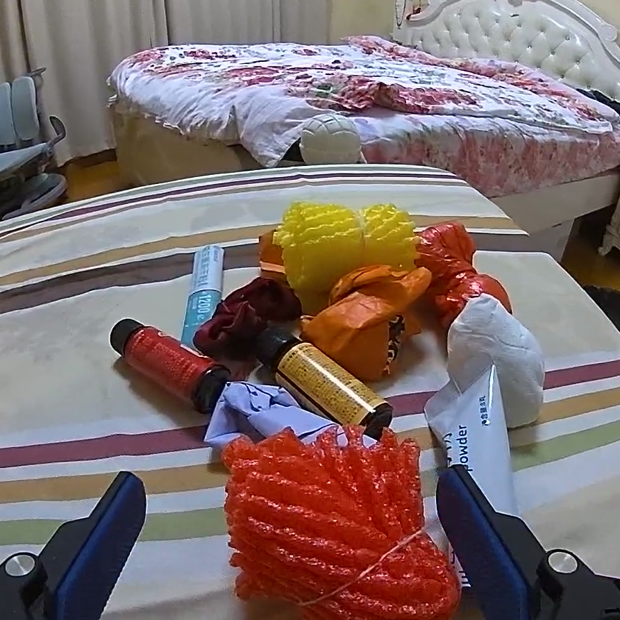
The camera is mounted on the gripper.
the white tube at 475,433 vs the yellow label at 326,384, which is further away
The yellow label
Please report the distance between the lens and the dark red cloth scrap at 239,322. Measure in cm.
Approx. 19.6 centimeters
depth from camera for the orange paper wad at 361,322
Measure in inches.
Approx. 7.3 inches
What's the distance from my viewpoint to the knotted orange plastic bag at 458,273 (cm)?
Approx. 21.2 centimeters
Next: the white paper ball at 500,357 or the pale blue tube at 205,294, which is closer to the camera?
The white paper ball
